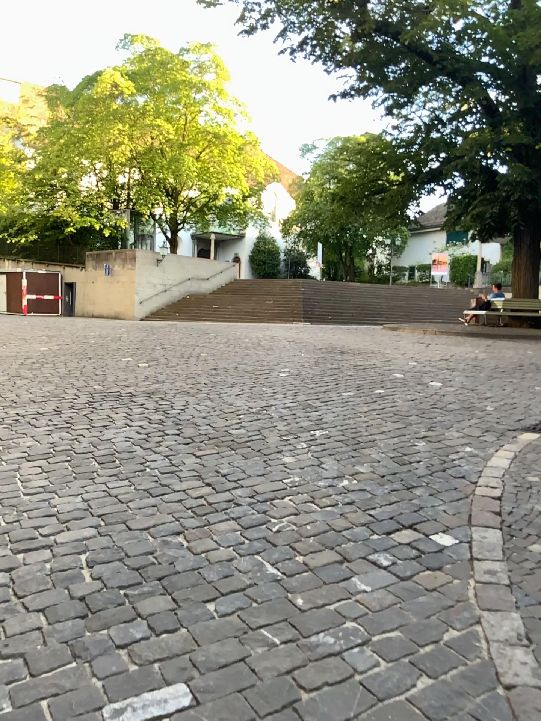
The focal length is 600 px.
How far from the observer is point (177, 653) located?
210 centimetres

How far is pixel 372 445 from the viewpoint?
15.3 ft

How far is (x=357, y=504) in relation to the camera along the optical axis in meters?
3.51

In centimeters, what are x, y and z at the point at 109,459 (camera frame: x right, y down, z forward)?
(-111, 74, 416)

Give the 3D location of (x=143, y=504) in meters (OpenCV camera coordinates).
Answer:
(-0.71, 0.86, 3.40)

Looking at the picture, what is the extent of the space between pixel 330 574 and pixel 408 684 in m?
0.73

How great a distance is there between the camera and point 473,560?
2846 millimetres

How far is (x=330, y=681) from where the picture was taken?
198 cm

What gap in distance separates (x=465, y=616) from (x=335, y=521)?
0.99 m

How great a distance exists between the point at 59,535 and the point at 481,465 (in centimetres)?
283

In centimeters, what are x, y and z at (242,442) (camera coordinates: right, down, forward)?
(-21, 70, 464)

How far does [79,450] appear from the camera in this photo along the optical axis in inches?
170

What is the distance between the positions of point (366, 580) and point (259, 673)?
31.4 inches

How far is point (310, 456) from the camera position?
4355 mm

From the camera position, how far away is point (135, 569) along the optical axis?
267cm

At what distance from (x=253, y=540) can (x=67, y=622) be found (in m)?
1.02

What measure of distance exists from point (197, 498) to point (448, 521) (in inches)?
56.1

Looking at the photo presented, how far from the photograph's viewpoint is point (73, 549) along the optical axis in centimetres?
283
